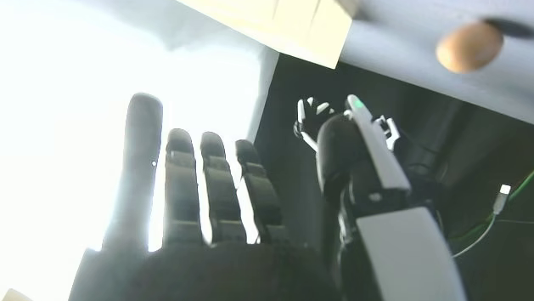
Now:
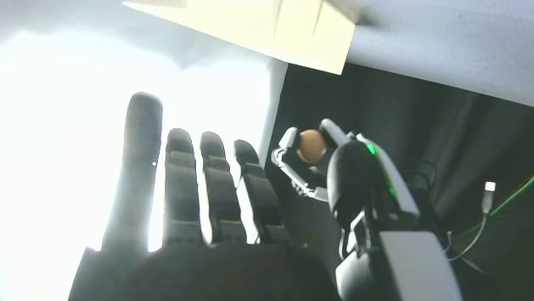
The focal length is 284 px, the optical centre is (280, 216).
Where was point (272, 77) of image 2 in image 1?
[262, 68]
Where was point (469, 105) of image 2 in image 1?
[453, 112]
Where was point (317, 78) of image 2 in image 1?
[308, 74]
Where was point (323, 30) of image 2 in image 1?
[321, 20]
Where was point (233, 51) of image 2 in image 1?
[224, 37]
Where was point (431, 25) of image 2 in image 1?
[429, 25]
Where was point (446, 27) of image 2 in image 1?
[442, 28]
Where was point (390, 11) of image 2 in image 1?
[389, 7]
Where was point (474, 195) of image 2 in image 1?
[453, 199]
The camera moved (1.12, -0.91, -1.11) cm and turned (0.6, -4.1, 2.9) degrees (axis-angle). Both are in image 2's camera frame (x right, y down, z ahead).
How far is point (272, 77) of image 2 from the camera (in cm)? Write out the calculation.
Same point in image 1: (262, 68)
Lens distortion: small
With the camera's turn undone = (262, 68) rotated by (-0.6, 4.1, -2.9) degrees = (275, 73)
Disparity in y = 73 - 77 = -4 px, too small to triangulate
Estimated depth ~ 94.5 cm
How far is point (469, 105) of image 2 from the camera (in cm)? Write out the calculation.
Same point in image 1: (453, 112)
Lens distortion: small
With the camera's turn undone = (453, 112) rotated by (-0.6, 4.1, -2.9) degrees = (476, 101)
Disparity in x = 476 - 469 = 7 px, too small to triangulate
Estimated depth ~ 91.8 cm
